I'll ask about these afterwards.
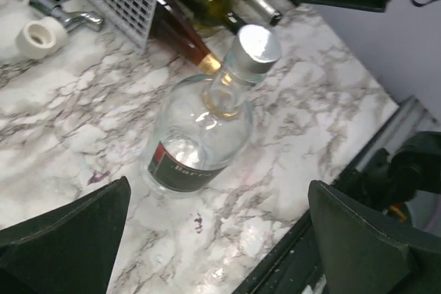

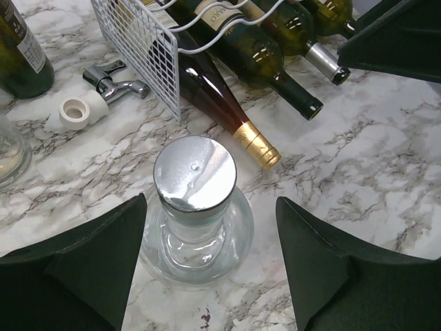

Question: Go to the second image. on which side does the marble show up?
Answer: right

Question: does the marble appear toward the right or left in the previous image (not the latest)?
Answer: left

